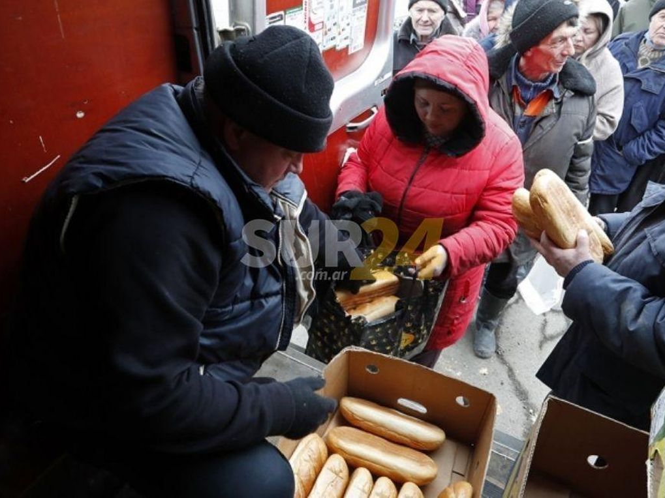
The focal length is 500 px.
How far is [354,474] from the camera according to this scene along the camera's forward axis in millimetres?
1709

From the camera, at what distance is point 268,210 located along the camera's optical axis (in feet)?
4.02

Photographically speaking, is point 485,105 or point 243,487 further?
point 485,105

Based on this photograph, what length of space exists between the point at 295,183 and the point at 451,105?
0.77 metres

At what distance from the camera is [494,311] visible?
3.36 metres

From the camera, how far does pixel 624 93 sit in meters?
3.44

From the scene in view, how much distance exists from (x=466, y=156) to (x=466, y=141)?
6cm

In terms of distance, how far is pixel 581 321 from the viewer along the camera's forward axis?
1554mm

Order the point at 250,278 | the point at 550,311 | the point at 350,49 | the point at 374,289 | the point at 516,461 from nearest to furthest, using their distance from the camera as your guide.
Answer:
the point at 250,278, the point at 516,461, the point at 374,289, the point at 350,49, the point at 550,311

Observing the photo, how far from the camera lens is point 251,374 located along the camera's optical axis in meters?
1.46

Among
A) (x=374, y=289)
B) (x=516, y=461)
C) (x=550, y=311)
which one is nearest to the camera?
(x=516, y=461)

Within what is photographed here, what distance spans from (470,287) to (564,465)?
2.85ft

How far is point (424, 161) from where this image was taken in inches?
82.0

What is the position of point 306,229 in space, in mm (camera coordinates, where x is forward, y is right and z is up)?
(1870, -98, 72)

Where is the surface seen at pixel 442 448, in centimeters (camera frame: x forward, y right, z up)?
(190, 42, -77)

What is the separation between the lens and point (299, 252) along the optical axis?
1528 mm

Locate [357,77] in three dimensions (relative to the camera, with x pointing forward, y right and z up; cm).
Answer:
(270, 14, 93)

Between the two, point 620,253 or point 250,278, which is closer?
point 250,278

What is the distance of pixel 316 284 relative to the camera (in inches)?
79.7

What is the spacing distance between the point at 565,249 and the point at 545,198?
0.65 feet

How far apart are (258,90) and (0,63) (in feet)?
2.12

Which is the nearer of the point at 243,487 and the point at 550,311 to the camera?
the point at 243,487

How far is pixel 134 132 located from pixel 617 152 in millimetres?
3611
